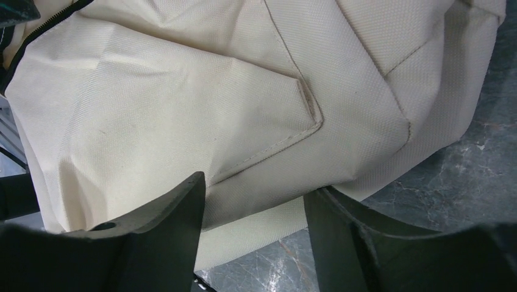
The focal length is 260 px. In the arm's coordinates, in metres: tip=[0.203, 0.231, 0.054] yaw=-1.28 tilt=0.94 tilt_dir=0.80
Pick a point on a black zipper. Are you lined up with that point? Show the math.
Black zipper: at (63, 14)
Spot straight below the gripper: (254, 176)
Offset right in the picture: about -0.133 m
Offset up in the picture: about 0.104 m
Picture right, in the arm's axes = (cos(yaw), sin(yaw)) = (cos(-1.28), sin(-1.28)) = (0.287, -0.958)
Picture up, in the arm's axes = (-sin(yaw), cos(yaw)) = (0.958, 0.287)
Move = offset right * picture right + offset up * picture up = -0.133 * (0.287, -0.958) + 0.104 * (0.958, 0.287) = (0.061, 0.157) m
New position = tip + move = (0.203, 0.231) + (0.061, 0.157) = (0.264, 0.388) m
Length of the move = sqrt(0.061^2 + 0.157^2) = 0.168 m
Lined up (within 0.02 m)? 0.168 >= 0.02, so no
